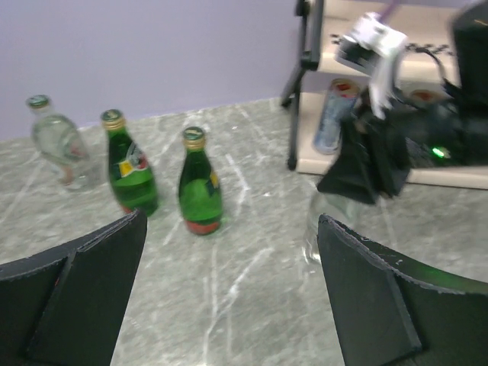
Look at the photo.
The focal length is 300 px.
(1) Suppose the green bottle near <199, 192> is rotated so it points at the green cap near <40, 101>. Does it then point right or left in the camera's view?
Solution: Left
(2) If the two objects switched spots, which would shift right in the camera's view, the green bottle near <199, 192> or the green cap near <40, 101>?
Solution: The green cap
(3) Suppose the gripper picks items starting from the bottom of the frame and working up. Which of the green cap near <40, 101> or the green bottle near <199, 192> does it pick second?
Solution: The green cap
